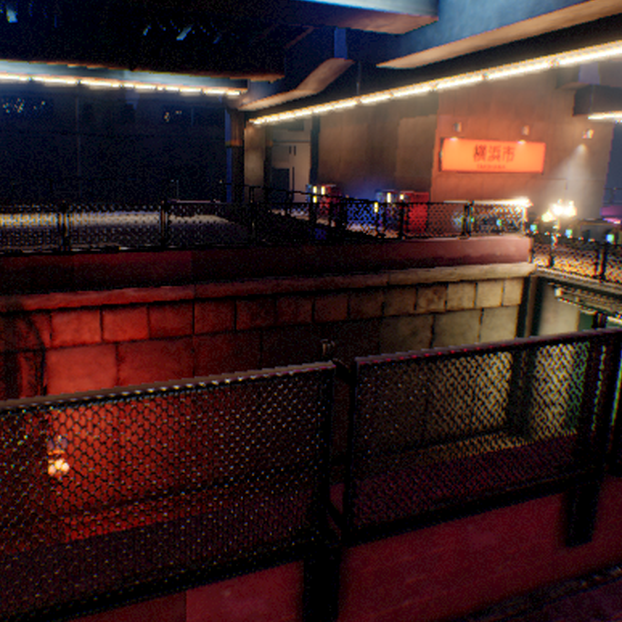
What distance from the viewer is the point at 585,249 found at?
23.1 m

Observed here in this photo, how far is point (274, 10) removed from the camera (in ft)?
46.3

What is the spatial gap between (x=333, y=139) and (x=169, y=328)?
79.6 feet

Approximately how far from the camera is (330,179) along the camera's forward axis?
34.8 meters

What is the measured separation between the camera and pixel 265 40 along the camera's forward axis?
23.8m

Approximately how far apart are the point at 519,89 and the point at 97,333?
2483cm

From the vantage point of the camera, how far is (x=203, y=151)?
44781 millimetres

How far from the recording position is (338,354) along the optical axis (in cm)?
1629

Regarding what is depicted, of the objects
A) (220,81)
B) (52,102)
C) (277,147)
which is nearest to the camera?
(220,81)

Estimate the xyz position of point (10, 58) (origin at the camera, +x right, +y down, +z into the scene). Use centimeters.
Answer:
(-1324, -1114, 2011)

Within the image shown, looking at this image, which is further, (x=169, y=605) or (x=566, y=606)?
(x=566, y=606)

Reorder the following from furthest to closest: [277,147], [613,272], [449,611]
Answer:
[277,147] > [613,272] > [449,611]

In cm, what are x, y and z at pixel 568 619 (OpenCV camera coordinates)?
(189, 229, 445)

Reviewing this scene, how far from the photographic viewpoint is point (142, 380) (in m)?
13.6

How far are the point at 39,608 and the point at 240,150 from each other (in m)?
35.0

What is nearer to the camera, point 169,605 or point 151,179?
point 169,605

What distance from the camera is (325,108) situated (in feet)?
84.0

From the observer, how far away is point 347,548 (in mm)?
3643

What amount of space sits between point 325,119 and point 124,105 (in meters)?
18.9

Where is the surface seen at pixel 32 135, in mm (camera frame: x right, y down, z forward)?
(-22416, -14144, 37621)

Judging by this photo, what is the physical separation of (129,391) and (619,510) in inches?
174

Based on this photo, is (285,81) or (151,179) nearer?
(285,81)

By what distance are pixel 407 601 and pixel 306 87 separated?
2364 centimetres
